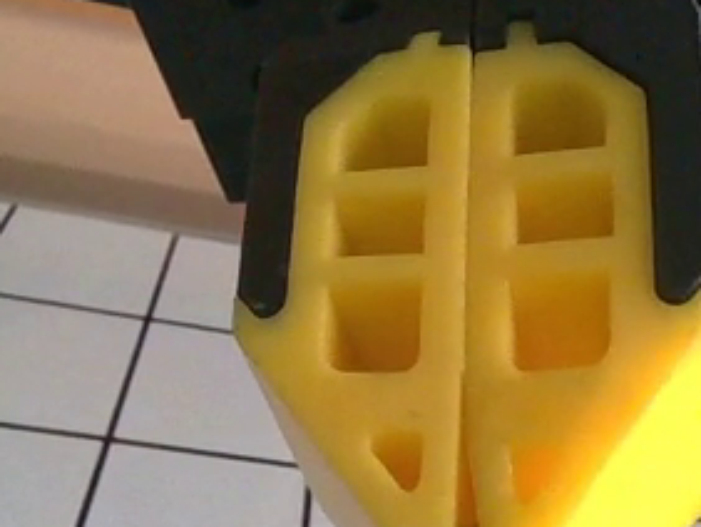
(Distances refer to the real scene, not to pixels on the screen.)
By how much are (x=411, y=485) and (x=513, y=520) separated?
0.040ft

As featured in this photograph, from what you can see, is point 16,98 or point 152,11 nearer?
point 152,11

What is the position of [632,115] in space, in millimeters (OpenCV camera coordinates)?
(30, -16, 103)

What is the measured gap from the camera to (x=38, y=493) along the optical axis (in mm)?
462

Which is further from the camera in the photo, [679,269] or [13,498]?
[13,498]

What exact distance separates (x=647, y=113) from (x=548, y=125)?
0.012 m

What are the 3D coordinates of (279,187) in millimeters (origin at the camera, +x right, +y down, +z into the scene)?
(-8, -8, 113)

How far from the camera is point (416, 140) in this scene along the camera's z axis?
0.115 metres

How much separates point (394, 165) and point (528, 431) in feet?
0.129

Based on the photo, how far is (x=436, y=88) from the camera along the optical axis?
4.44 inches

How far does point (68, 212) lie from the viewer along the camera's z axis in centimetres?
65.8

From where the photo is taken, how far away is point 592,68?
0.108 meters

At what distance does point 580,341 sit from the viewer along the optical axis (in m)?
0.100

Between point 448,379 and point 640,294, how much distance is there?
0.020 meters

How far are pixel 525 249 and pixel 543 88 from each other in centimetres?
2.1

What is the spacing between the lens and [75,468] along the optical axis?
1.568 feet

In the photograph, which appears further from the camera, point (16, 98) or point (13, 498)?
point (16, 98)

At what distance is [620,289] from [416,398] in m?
0.023

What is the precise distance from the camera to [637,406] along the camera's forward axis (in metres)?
0.089

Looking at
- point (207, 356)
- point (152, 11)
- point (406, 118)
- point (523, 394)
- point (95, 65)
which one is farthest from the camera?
point (95, 65)

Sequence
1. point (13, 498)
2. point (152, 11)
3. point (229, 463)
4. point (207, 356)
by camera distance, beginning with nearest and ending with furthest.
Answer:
point (152, 11)
point (13, 498)
point (229, 463)
point (207, 356)

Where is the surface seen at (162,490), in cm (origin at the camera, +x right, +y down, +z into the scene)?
(-8.8, 10.8, 47.5)

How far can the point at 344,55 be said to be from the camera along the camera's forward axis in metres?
0.119
